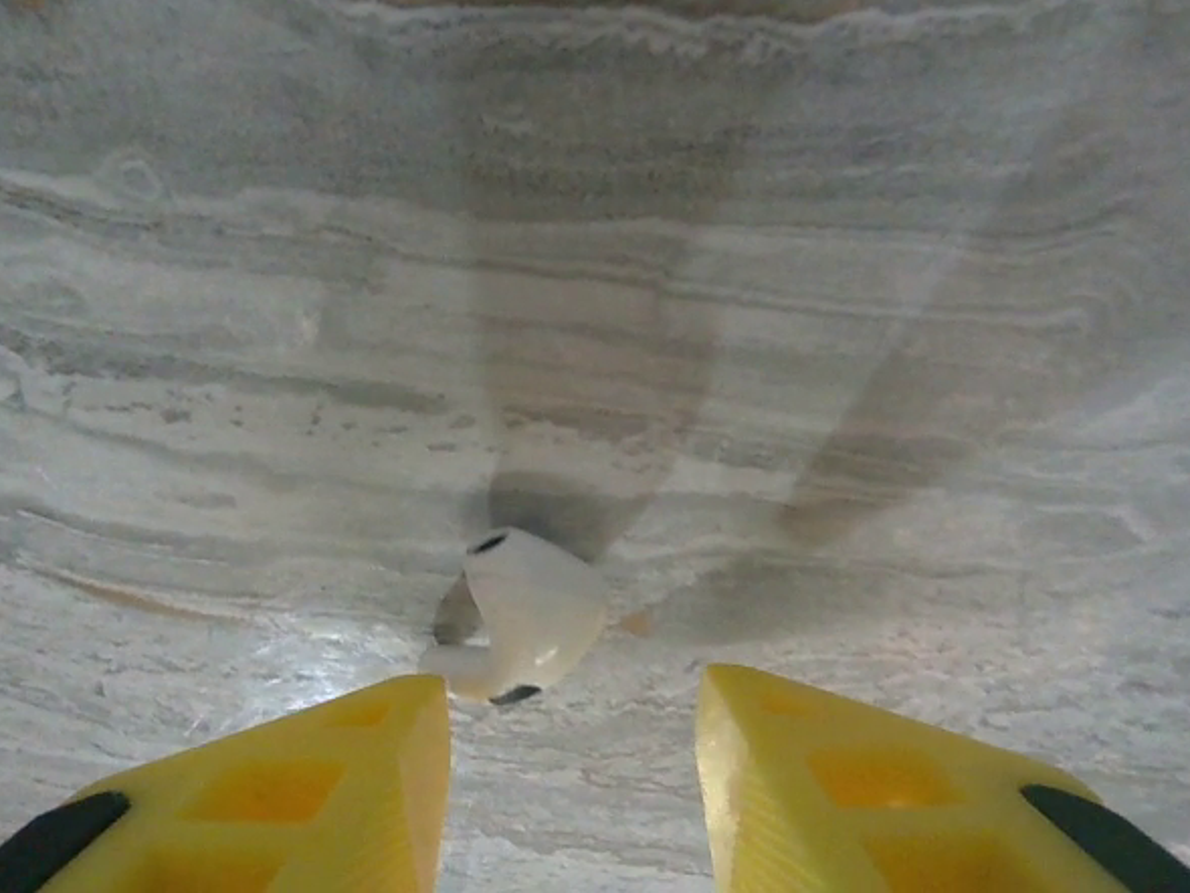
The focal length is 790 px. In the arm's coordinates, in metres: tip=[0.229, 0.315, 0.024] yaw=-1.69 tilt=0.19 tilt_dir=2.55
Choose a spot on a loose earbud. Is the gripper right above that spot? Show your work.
Loose earbud: at (528, 615)
Spot straight below the gripper: (580, 640)
Offset right in the image ≈ -0.005 m
Offset up in the image ≈ 0.018 m
Image right, in the arm's axes = (cos(yaw), sin(yaw)) = (cos(-1.69), sin(-1.69)) = (-0.119, -0.993)
Image up, in the arm's axes = (-sin(yaw), cos(yaw)) = (0.993, -0.119)
Move = offset right * image right + offset up * image up = -0.005 * (-0.119, -0.993) + 0.018 * (0.993, -0.119) = (0.018, 0.003) m
Target = tip + move = (0.229, 0.315) + (0.018, 0.003) = (0.247, 0.318) m
Length of the move = sqrt(0.018^2 + 0.003^2) = 0.018 m
Lined up (within 0.02 m)? 0.018 < 0.02, so yes
